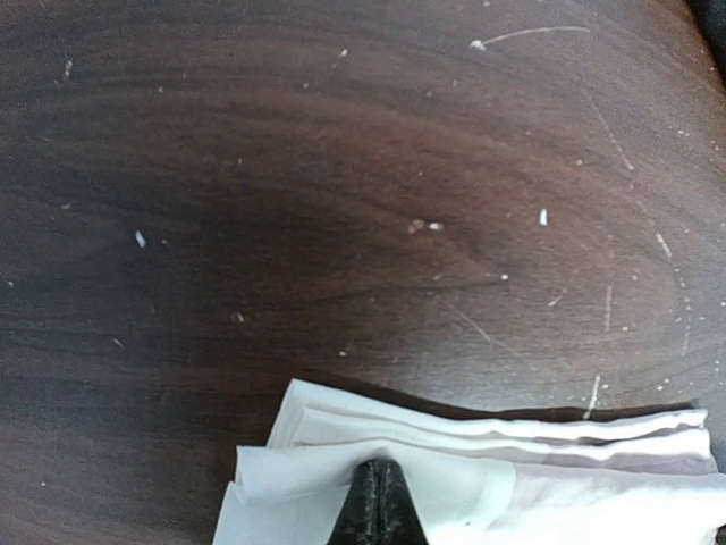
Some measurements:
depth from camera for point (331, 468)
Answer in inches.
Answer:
3.6 inches
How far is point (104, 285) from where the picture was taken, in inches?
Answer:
3.2 inches
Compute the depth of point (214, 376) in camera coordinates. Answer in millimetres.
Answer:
87 millimetres
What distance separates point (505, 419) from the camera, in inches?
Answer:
4.1 inches
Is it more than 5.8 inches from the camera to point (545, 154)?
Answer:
no
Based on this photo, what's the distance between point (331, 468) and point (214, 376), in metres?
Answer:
0.038 metres
